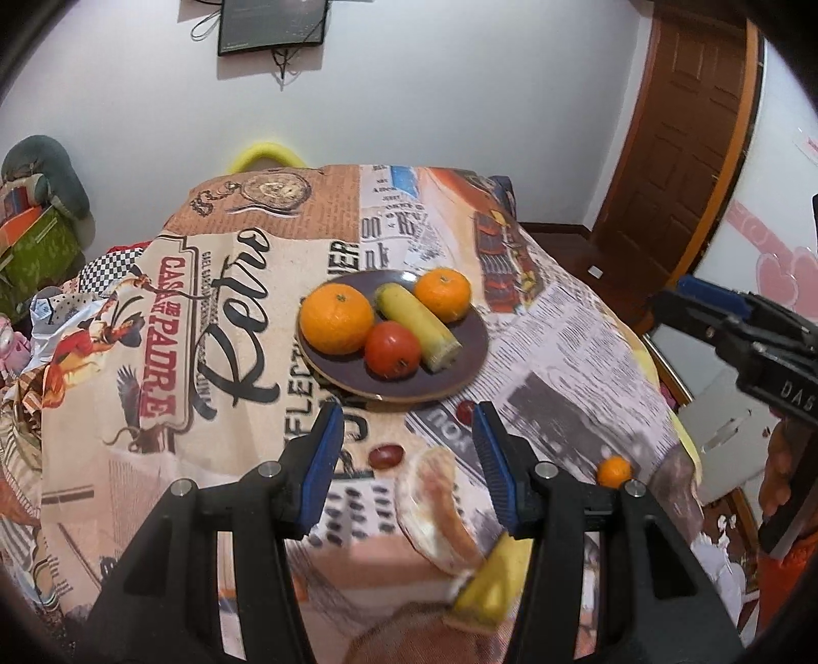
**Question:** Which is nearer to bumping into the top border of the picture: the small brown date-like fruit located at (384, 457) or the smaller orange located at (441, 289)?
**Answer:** the smaller orange

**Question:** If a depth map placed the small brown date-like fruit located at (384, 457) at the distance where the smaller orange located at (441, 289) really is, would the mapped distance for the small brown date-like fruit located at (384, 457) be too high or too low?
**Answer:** too high

